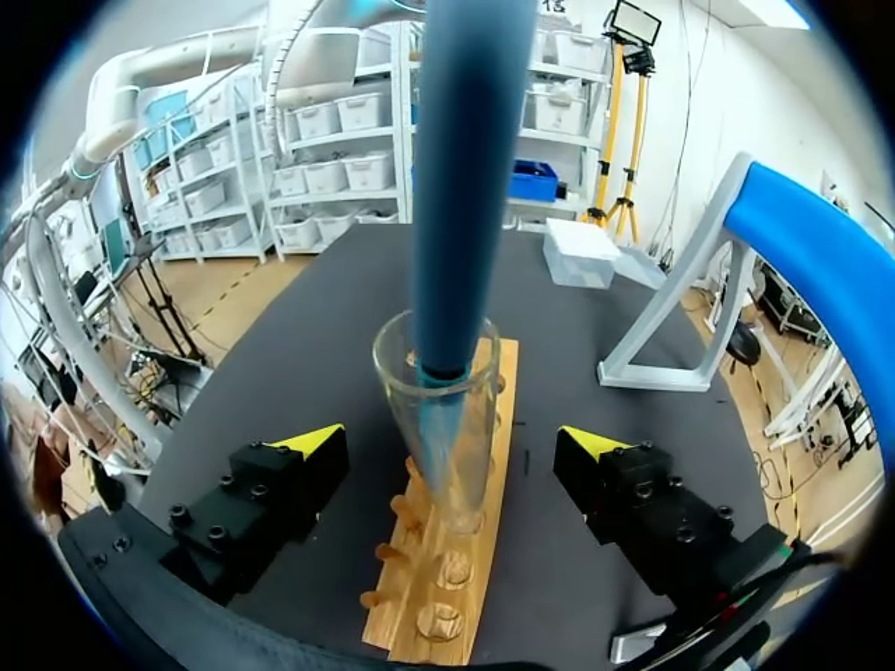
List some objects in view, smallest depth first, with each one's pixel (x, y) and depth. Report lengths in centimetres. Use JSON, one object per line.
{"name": "white storage bin", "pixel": [582, 255], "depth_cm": 40.3}
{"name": "white storage bin", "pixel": [553, 112], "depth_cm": 122.2}
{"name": "white storage bin", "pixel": [367, 111], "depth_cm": 138.0}
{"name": "white storage bin", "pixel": [322, 119], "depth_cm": 143.2}
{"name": "blue storage bin", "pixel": [536, 181], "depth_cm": 146.4}
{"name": "yellow tripod", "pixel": [624, 206], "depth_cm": 155.3}
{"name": "white storage bin", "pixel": [372, 171], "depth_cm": 160.9}
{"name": "white storage bin", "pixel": [325, 178], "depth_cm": 168.3}
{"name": "white storage bin", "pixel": [291, 181], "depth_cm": 176.5}
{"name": "white storage bin", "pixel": [304, 235], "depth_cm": 193.8}
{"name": "white storage bin", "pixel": [330, 228], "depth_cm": 194.5}
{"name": "white storage bin", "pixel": [207, 238], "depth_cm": 215.1}
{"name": "white storage bin", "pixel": [235, 232], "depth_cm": 217.2}

